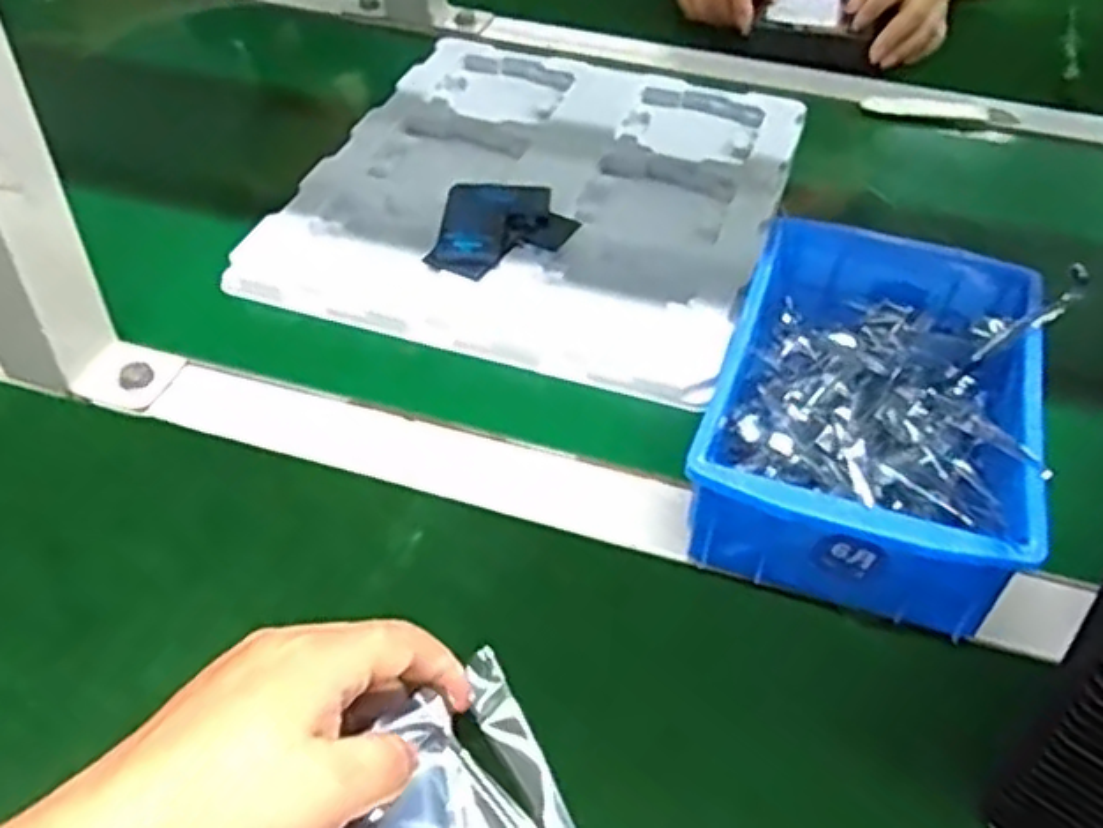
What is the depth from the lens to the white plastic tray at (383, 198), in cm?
63.0
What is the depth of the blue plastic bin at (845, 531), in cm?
45.6
